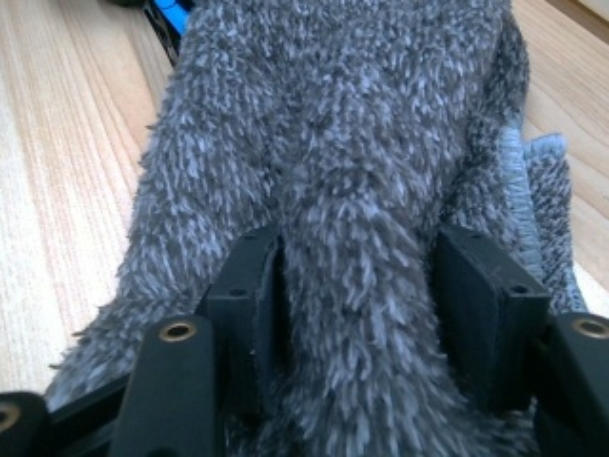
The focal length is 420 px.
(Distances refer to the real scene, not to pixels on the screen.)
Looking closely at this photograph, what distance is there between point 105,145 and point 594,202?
0.522ft

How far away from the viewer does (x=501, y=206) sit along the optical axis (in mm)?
98

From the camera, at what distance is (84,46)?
166 millimetres

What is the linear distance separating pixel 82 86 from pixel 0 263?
0.234 ft

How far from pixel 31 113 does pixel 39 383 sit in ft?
0.314

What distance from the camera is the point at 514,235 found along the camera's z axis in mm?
95

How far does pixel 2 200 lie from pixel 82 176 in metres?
0.024

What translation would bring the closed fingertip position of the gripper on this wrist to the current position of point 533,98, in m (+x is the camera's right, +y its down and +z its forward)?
(0.070, -0.054, 0.035)

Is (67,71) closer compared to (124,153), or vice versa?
(124,153)

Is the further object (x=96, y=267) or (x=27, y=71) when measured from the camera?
(x=27, y=71)

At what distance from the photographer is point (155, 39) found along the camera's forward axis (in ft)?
0.550

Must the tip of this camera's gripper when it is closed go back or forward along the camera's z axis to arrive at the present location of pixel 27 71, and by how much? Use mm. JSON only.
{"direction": "forward", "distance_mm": 48}

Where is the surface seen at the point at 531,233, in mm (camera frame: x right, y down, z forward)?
(55, 1, 96)

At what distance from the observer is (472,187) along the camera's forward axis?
0.100 meters

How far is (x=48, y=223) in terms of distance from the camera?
12.7 cm

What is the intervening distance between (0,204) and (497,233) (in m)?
0.143

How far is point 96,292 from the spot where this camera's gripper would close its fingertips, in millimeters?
72

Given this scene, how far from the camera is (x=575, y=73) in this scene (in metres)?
0.152

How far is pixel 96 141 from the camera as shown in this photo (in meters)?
0.142

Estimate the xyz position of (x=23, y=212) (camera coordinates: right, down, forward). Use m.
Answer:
(-0.085, -0.005, 0.129)

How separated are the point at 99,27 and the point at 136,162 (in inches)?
2.99

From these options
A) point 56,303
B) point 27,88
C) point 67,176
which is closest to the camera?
point 56,303

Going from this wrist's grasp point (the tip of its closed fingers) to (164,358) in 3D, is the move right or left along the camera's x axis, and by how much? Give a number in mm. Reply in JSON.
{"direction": "left", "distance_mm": 33}

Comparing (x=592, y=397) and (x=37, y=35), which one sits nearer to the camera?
(x=592, y=397)

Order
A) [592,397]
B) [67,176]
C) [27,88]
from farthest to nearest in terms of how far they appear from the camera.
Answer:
[27,88]
[67,176]
[592,397]

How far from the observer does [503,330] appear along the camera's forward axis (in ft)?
0.215

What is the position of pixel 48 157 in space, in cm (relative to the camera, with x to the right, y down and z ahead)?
(-8.4, -2.4, 13.9)
